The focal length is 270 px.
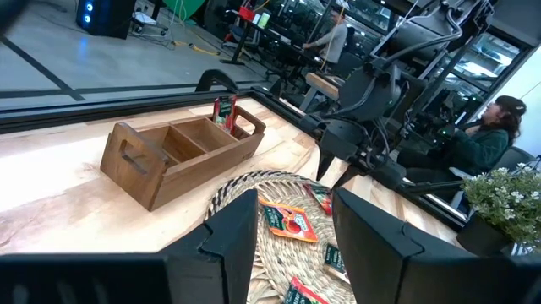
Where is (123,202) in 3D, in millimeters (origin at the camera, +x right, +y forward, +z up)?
(-151, 278, -48)

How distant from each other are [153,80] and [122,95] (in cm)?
59.7

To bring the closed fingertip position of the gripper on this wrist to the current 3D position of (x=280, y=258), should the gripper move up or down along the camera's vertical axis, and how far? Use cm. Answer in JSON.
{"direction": "down", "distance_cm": 10.0}

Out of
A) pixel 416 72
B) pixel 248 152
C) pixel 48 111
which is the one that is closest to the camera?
pixel 48 111

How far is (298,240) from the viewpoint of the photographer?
0.352 m

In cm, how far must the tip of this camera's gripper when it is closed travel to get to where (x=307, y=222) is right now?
28.8

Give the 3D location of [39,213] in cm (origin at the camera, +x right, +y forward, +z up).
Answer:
(-19.5, 22.7, -4.9)

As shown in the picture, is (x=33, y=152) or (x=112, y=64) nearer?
(x=33, y=152)

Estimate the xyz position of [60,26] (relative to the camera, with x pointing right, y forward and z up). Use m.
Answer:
(-2.170, 2.780, 1.323)

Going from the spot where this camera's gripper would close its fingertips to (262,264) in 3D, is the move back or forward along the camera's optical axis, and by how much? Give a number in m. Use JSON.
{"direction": "forward", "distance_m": 0.185}

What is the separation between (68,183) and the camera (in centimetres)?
26.4

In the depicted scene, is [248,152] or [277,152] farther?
[277,152]

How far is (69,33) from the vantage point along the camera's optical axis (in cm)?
274.7

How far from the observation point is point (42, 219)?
22.5 centimetres

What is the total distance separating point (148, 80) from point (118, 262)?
9.998 ft

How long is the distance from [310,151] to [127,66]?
2.774 metres

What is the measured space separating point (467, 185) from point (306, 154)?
1.236ft

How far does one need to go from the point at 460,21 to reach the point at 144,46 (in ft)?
12.756

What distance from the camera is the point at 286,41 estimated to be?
413.3 centimetres

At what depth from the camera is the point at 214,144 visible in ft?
1.356

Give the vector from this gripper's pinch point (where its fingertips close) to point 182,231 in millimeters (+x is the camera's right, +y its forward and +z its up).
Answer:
(-103, 173, -60)

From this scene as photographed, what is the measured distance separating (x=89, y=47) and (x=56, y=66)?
698mm

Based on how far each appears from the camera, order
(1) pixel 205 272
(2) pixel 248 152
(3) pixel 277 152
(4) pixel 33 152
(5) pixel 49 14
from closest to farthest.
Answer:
(1) pixel 205 272, (4) pixel 33 152, (2) pixel 248 152, (3) pixel 277 152, (5) pixel 49 14

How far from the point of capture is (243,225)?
7.7 centimetres

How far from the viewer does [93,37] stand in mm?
2972

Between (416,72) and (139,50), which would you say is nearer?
(416,72)

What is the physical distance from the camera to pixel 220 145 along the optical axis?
410 millimetres
